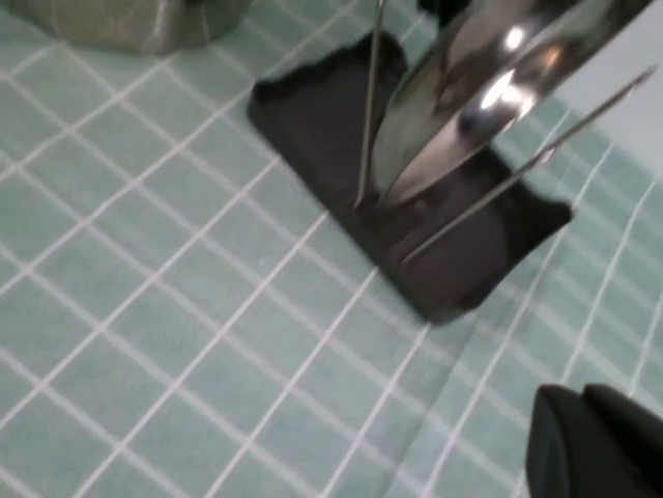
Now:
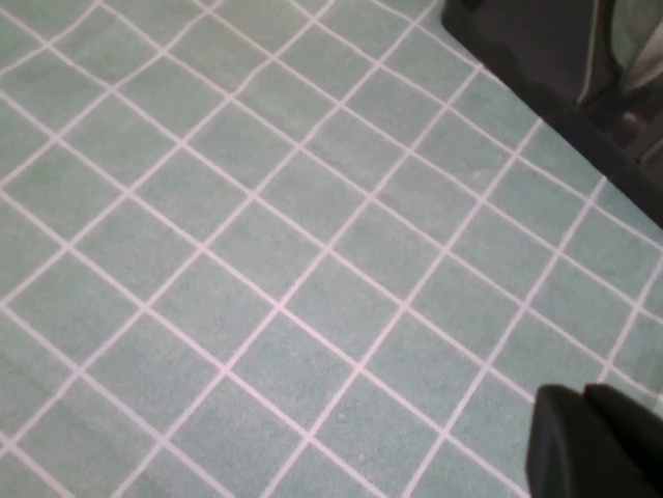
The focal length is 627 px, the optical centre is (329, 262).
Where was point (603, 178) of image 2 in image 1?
[374, 270]
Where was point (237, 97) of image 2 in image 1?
[25, 166]
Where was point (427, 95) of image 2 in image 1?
[223, 182]
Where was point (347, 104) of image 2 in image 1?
[141, 184]
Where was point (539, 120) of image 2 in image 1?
[325, 213]
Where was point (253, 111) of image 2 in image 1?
[40, 183]
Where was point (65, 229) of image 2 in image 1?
out of view
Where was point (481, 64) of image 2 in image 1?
[278, 157]
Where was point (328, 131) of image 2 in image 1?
[119, 209]
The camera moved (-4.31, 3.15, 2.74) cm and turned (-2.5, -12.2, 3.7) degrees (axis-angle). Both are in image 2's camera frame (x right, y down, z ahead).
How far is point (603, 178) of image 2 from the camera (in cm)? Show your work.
Match in image 1: (374, 270)
Lens distortion: small
With the camera's turn undone = (374, 270) rotated by (2.5, 12.2, -3.7) degrees = (512, 235)
Parallax in x = 512 - 603 = -91 px
Pixels from centre = 512 - 329 = 183 px
Depth = (focal length · move right - pixels from centre · move ahead) / parallax = (627 · (-4.31) - 183 · 2.74) / (-91) = (-2702.37 - 501.42) / (-91) = -3203.79 / (-91) = 35.2 cm
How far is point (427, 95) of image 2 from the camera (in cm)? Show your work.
Match in image 1: (223, 182)
Lens distortion: small
With the camera's turn undone = (223, 182) rotated by (2.5, 12.2, -3.7) degrees = (351, 158)
Parallax in x = 351 - 427 = -76 px
Pixels from centre = 351 - 329 = 22 px
Depth = (focal length · move right - pixels from centre · move ahead) / parallax = (627 · (-4.31) - 22 · 2.74) / (-76) = (-2702.37 - 60.28) / (-76) = -2762.65 / (-76) = 36.4 cm
